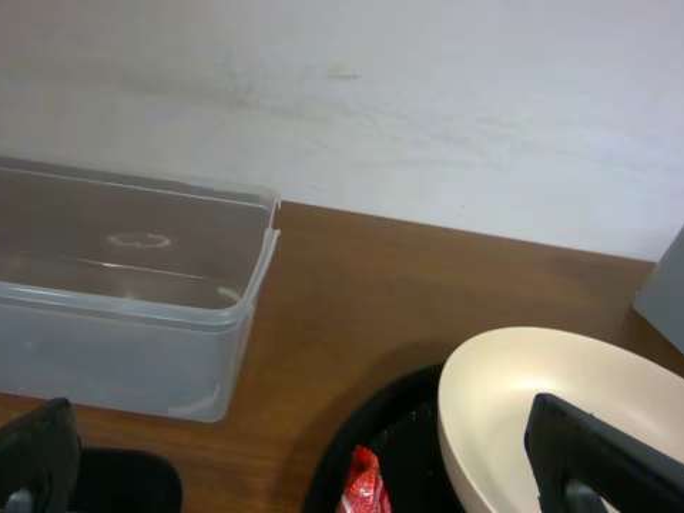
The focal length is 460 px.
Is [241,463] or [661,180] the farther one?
[661,180]

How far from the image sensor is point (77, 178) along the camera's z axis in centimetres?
38.1

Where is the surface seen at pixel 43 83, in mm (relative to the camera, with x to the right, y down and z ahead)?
(-387, -225, 567)

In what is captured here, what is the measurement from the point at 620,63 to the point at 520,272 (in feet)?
0.83

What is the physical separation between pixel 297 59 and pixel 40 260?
0.35 meters

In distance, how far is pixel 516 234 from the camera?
0.63 metres

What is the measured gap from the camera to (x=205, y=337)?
239 millimetres

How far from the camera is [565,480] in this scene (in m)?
0.09

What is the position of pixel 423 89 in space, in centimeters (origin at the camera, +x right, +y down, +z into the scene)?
(9.5, -19.6, 55.0)

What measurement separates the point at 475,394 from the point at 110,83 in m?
0.55

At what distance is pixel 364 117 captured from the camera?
570 millimetres

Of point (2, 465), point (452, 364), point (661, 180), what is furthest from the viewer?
point (661, 180)

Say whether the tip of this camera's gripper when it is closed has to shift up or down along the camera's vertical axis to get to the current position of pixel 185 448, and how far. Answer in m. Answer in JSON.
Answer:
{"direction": "down", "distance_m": 0.084}

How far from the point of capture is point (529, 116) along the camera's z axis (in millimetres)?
559

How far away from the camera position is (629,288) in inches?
22.32

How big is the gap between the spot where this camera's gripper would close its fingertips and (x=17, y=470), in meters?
0.05

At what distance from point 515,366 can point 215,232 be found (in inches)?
10.24

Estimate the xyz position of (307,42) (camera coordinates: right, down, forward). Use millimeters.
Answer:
(-41, -248, 532)

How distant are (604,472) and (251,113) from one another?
1.852 feet

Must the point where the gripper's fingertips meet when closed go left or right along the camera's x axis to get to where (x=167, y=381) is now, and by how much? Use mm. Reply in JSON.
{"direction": "left", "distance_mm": 94}

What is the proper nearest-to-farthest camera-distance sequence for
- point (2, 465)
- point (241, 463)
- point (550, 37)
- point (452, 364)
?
point (2, 465) → point (241, 463) → point (452, 364) → point (550, 37)

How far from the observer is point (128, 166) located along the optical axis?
0.62 meters

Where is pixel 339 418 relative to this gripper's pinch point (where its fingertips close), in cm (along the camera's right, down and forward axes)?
(0.6, 7.8, 22.5)

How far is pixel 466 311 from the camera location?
46.6cm

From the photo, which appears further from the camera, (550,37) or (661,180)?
(661,180)

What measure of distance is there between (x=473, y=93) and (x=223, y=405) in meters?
0.45

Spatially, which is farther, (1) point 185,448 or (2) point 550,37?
(2) point 550,37
